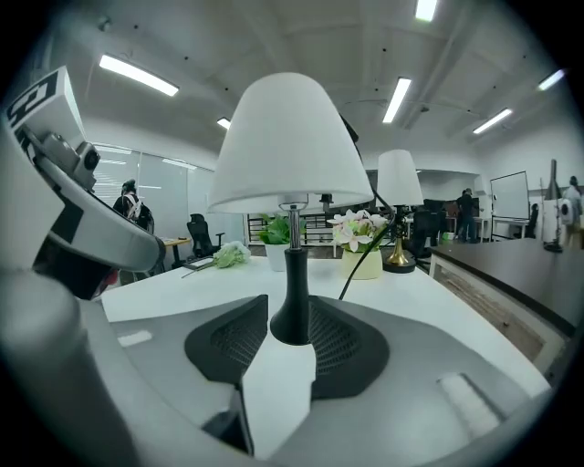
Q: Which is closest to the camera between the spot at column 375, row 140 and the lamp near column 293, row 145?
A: lamp near column 293, row 145
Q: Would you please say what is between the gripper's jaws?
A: The dark stem of a lamp
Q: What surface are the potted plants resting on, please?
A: A white tabletop
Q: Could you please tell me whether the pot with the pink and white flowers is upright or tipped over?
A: The flower pot is standing upright.
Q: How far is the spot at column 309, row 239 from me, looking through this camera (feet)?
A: 13.2
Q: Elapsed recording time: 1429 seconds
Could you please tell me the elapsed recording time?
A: 1429 seconds
